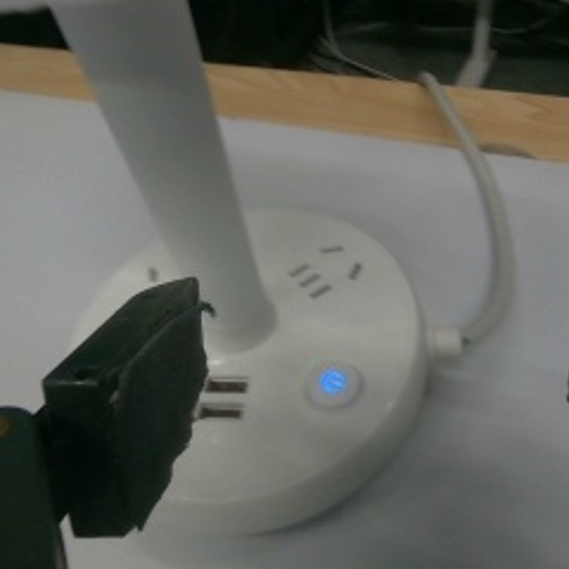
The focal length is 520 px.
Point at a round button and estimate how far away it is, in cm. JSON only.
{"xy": [335, 380], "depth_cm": 15.0}
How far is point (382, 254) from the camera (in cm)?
18.5
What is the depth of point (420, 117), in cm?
33.3
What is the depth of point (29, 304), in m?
0.223
